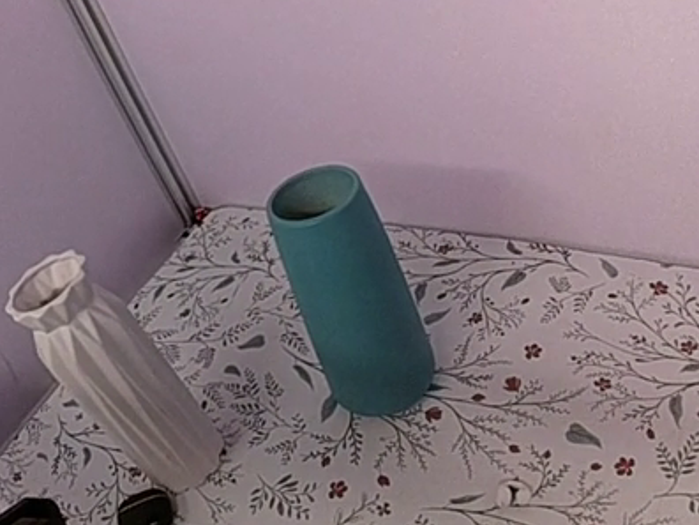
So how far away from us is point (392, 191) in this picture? 687 mm
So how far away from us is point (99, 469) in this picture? 555 mm
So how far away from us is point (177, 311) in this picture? 709 mm
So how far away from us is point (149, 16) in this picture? 660 mm
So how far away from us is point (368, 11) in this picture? 535 mm
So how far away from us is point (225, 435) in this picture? 553 mm
